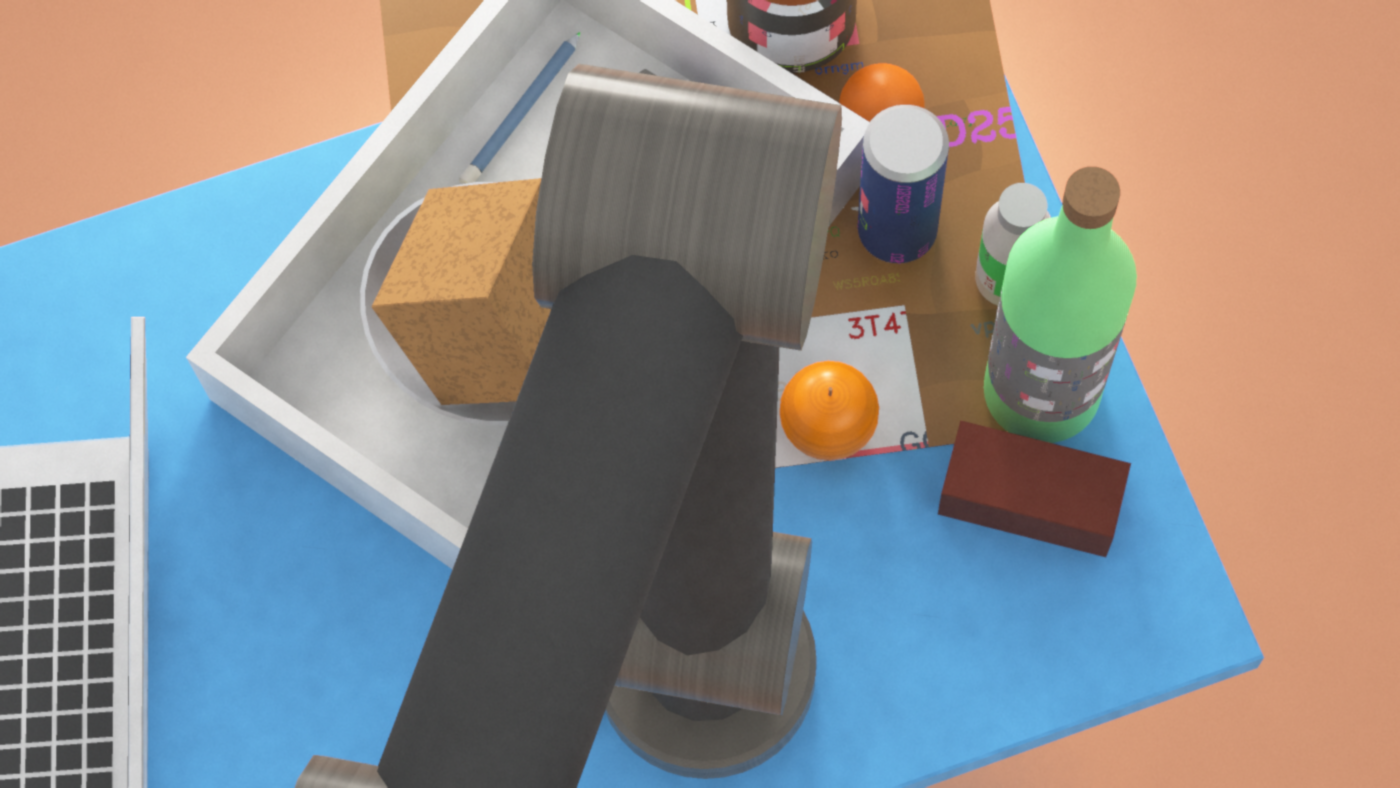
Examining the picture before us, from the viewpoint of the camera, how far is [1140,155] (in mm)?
2725

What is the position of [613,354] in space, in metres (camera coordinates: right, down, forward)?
(-0.035, -0.016, 1.093)

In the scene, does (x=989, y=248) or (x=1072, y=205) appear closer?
(x=1072, y=205)

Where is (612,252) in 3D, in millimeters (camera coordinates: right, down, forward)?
(-36, -58, 1100)

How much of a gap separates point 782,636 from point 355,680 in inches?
12.87

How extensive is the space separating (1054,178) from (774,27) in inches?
39.17

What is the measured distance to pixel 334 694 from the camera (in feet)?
5.549

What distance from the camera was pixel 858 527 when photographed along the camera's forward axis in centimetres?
172.1

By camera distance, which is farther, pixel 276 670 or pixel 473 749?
pixel 276 670

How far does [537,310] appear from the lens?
5.334 feet

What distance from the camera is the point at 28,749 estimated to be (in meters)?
1.671

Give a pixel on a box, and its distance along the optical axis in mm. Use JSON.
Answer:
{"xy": [1034, 488], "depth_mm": 1681}

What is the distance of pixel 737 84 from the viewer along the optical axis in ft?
5.863

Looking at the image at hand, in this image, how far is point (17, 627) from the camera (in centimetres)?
170.0

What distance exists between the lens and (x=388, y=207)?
1.803 m

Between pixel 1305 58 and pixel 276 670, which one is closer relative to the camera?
pixel 276 670

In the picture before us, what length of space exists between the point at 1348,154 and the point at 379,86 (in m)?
0.987

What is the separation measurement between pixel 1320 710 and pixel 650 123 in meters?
1.592
